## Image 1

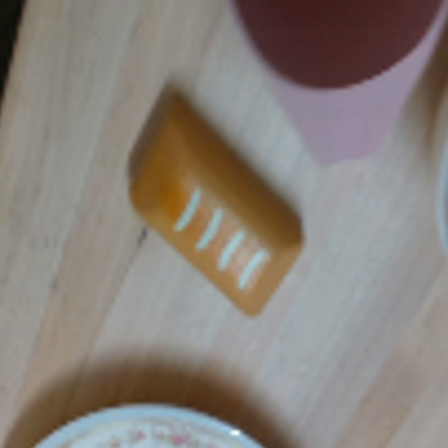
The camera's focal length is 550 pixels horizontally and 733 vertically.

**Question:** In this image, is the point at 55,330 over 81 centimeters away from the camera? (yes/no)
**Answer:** no

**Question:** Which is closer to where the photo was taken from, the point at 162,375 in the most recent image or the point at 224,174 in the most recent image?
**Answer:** the point at 224,174 in the most recent image

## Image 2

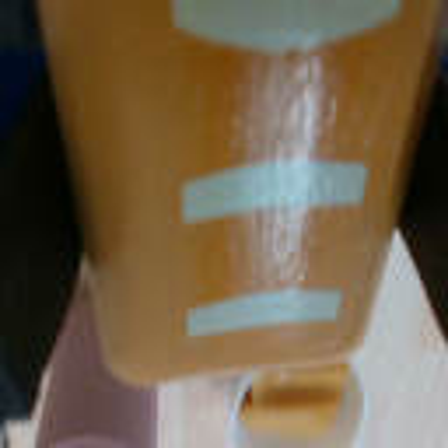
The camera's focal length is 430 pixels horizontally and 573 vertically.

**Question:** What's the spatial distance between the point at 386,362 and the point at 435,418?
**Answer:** 8.9 centimeters

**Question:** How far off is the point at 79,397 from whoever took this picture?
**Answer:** 27.8 centimeters

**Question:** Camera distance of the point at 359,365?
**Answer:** 38.9 centimeters

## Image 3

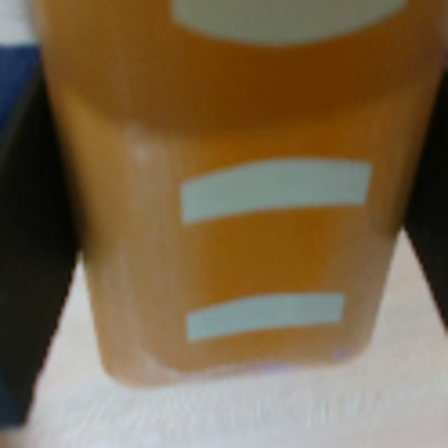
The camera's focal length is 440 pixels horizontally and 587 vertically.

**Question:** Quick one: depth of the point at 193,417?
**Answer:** 13.4 centimeters

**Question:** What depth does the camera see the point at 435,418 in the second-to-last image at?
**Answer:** 43.2 centimeters

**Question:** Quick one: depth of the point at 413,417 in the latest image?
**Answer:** 14.6 centimeters

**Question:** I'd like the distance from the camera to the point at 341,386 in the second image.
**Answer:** 34.6 centimeters

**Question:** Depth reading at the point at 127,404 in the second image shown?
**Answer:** 28.0 centimeters

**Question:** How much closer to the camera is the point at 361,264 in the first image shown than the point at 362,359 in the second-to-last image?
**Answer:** 5.4 centimeters

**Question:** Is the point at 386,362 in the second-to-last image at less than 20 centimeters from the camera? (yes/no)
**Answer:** no

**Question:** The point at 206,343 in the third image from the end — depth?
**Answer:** 36.5 centimeters

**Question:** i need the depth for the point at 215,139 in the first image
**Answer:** 30.0 centimeters

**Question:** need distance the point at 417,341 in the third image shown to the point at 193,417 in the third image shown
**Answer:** 6.7 centimeters

